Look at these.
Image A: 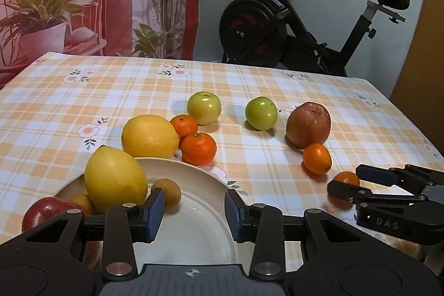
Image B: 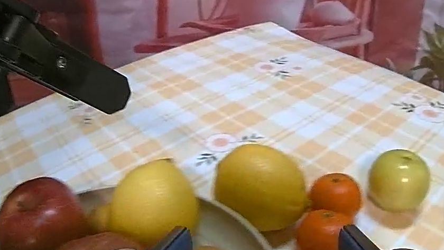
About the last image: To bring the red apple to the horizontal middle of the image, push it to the right.
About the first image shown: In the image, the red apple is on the right.
